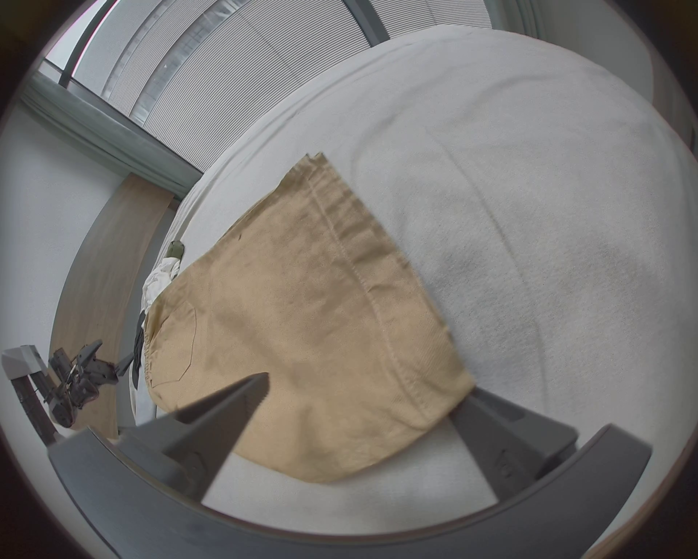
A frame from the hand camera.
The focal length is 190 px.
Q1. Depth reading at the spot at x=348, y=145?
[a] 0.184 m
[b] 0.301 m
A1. a

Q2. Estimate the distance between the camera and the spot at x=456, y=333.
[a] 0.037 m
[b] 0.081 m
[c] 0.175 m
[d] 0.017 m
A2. b

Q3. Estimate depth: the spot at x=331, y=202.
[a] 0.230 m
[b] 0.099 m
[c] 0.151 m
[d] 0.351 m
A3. c

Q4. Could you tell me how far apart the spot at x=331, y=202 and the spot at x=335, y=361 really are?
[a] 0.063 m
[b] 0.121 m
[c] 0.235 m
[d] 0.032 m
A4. b

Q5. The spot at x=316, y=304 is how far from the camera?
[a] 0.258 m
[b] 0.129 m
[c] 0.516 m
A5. b

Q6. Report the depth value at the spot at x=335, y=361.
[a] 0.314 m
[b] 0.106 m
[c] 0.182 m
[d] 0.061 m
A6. b

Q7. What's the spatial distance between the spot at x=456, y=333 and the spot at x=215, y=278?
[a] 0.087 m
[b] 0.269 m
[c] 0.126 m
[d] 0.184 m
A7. b

